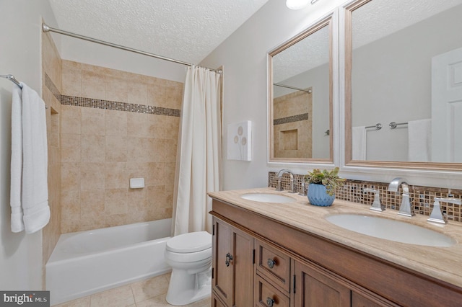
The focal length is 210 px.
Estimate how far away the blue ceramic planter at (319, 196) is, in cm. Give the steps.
Edge pixels: (307, 194), (335, 195)
Real size ~ 14.4 cm
Apparent size = sqrt((335 - 307)**2 + (195 - 194)**2) = 28 px
Depth = focal length * real size / apparent size = 210 * 14.4 / 28 = 108.0 cm
